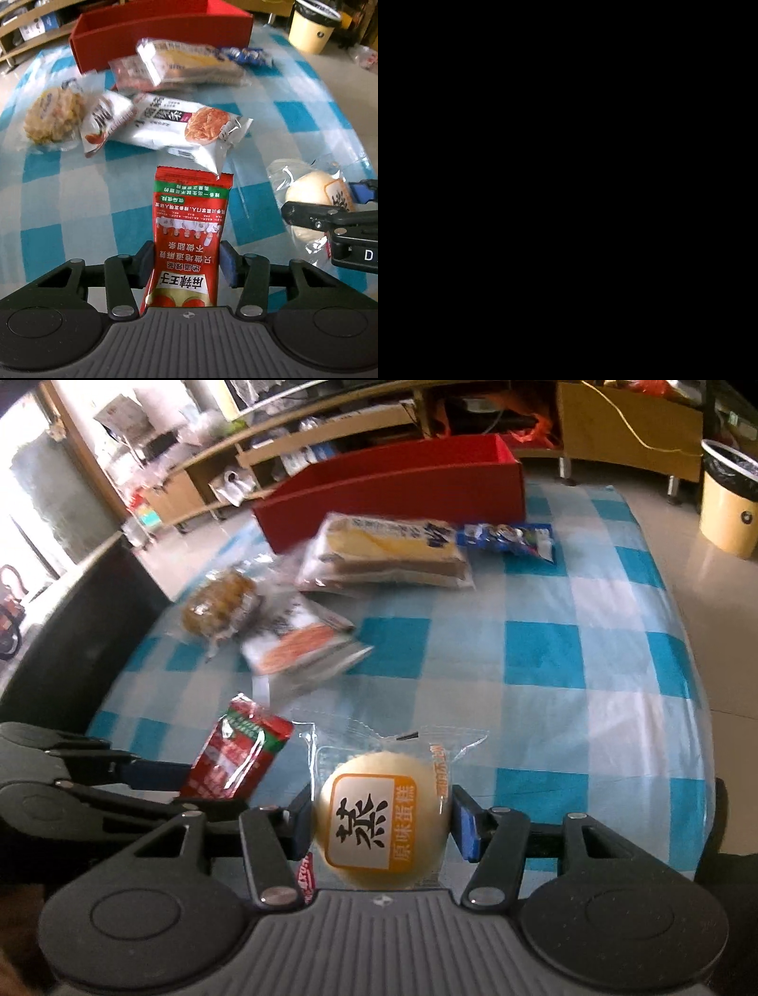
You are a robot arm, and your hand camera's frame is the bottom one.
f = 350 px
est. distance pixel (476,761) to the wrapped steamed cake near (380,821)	0.100 metres.
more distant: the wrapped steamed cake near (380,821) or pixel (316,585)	Pixel (316,585).
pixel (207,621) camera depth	0.307 metres.
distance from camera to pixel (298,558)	0.282 metres.
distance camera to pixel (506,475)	0.255 metres.
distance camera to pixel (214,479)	1.256 metres.
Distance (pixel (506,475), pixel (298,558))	0.204 metres.
